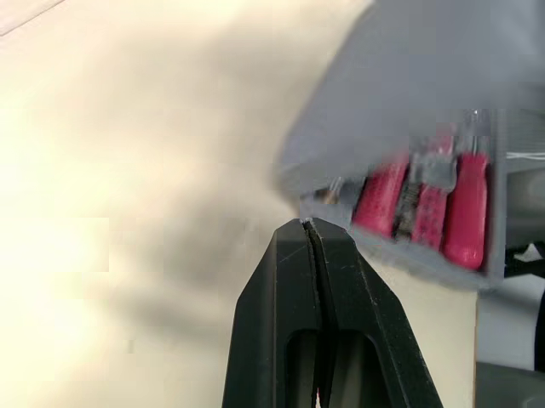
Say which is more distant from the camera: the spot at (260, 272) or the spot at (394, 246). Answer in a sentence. Ranking the spot at (260, 272) and the spot at (394, 246) by depth, the farther comes out as the spot at (394, 246).
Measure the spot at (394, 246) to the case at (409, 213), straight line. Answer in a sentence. The case at (409, 213) lies at a distance from the spot at (394, 246) of about 2.5 cm.
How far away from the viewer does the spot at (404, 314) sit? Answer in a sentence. Seen from the camera, the spot at (404, 314) lies at a depth of 6.2 cm.
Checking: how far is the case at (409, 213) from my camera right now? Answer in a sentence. Measured from the camera, the case at (409, 213) is 19.5 cm away.
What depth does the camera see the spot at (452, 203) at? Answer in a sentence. The estimated depth of the spot at (452, 203) from the camera is 20.0 cm.
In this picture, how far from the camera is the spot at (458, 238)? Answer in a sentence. The distance from the camera to the spot at (458, 238) is 18.5 cm.
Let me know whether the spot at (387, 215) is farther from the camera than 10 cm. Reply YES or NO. YES
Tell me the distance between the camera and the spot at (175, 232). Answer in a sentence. Looking through the camera, the spot at (175, 232) is about 18.0 cm away.
